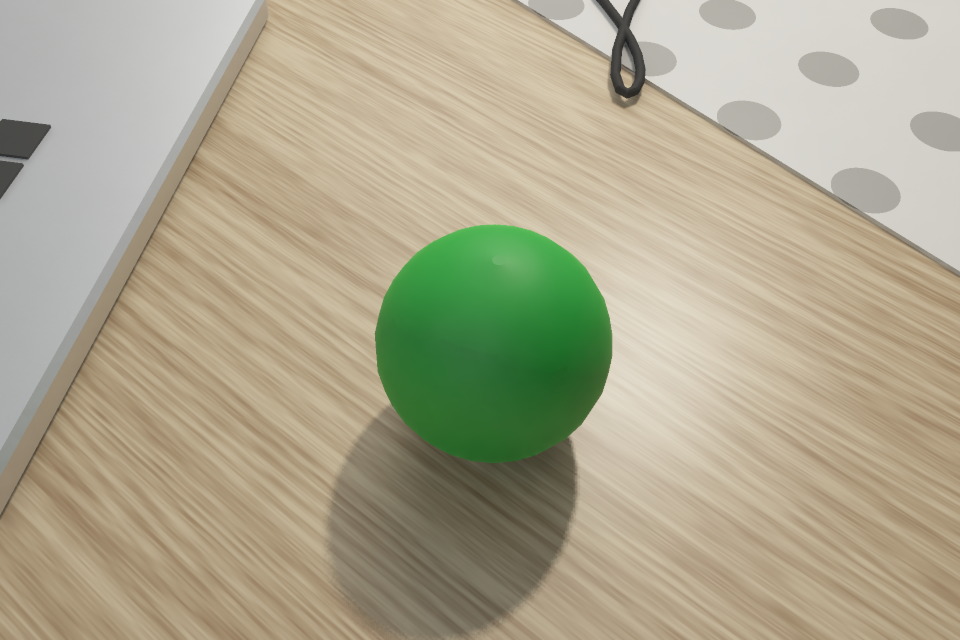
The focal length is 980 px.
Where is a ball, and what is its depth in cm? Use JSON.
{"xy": [493, 343], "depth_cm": 20.8}
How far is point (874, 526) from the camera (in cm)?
23.9
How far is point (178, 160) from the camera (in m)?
0.307
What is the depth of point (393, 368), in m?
0.220
